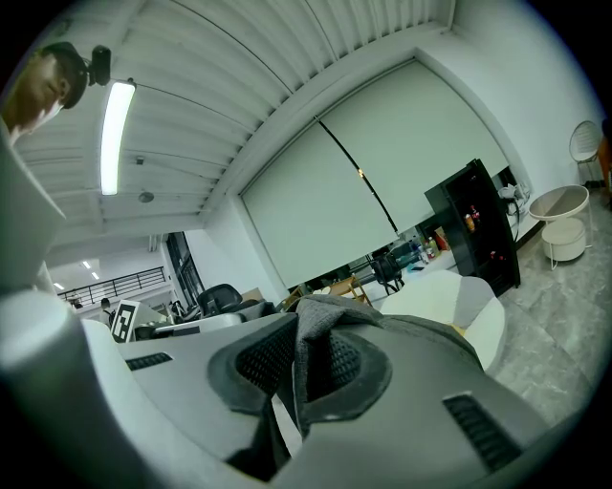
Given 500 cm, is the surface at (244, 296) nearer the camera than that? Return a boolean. True
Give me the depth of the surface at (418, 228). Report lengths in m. 1.708
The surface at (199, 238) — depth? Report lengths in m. 2.952
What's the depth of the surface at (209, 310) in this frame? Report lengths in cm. 78.2
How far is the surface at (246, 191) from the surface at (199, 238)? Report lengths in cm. 176.7
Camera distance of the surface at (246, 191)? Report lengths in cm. 230.5
